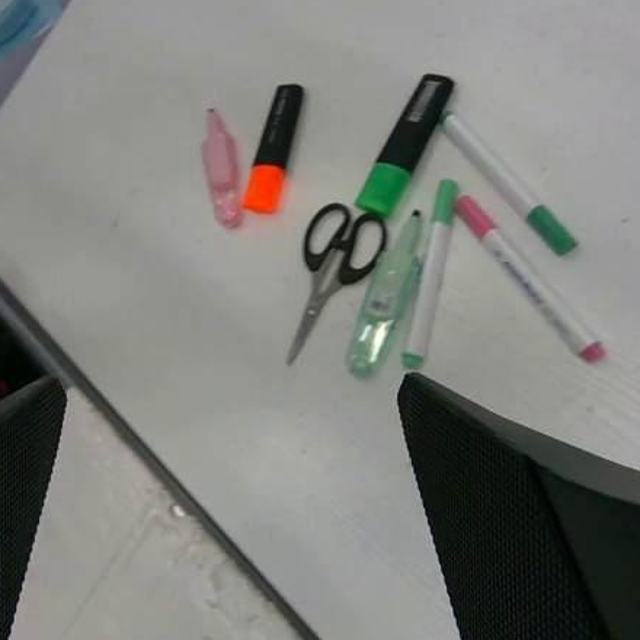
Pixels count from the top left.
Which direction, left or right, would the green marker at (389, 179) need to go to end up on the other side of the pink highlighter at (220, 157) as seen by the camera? Left.
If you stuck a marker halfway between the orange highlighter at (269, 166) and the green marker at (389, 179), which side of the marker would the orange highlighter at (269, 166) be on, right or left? Left.
